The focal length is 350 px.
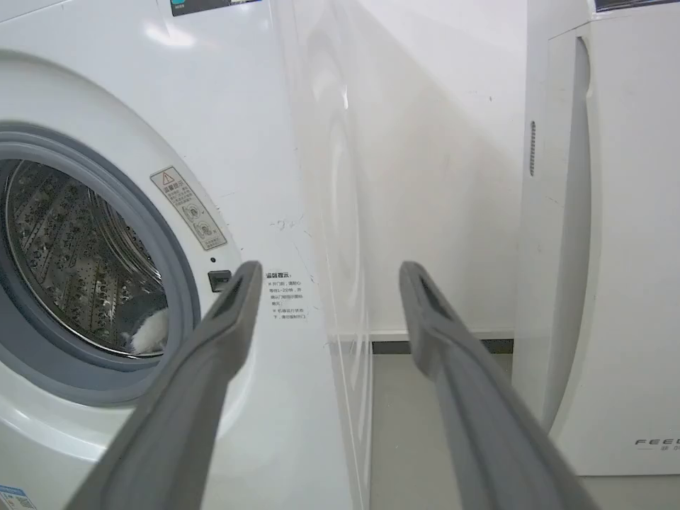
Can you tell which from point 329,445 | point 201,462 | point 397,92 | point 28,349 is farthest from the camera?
point 397,92

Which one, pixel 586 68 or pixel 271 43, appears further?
pixel 586 68

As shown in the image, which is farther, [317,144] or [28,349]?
[28,349]

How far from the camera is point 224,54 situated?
0.785ft

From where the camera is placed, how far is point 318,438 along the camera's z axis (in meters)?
0.371

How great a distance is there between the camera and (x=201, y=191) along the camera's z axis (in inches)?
11.78

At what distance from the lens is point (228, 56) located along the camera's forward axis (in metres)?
0.239

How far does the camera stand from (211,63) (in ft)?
0.795

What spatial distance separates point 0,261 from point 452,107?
2.641 ft

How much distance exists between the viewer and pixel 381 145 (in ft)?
2.469

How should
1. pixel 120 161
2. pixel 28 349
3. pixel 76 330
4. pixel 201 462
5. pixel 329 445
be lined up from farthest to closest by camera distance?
pixel 76 330
pixel 28 349
pixel 329 445
pixel 120 161
pixel 201 462

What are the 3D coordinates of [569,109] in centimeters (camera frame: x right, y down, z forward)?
(26.7, -17.0, 40.9)

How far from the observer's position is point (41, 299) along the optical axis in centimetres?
49.6

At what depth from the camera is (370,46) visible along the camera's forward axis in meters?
0.687

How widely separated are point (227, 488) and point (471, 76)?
2.621 ft

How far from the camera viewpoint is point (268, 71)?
0.791 feet

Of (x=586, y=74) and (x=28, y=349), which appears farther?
(x=28, y=349)

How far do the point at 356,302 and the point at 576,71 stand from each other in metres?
0.423

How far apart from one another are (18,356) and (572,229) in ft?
2.412

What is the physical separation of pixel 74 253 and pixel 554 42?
861 mm

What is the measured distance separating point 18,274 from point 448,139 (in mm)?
788

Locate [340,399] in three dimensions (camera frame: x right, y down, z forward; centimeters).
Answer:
(0.0, 15.0, 36.4)

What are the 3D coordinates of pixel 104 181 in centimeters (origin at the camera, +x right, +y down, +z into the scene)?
(-21.4, -6.7, 30.5)
